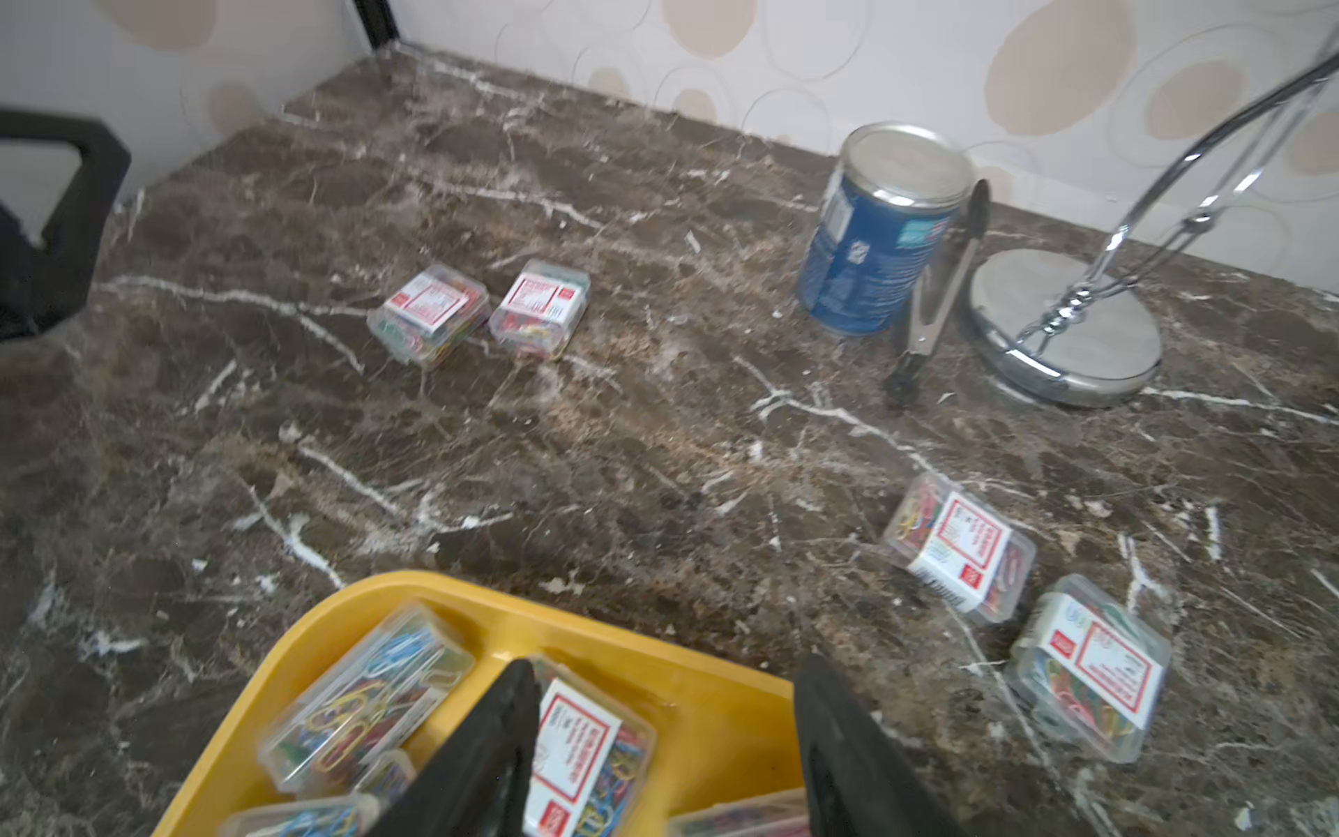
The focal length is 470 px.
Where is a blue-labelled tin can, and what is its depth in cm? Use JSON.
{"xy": [904, 178], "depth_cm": 29.1}
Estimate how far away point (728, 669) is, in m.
0.189
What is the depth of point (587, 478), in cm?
29.7
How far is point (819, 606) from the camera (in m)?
0.264
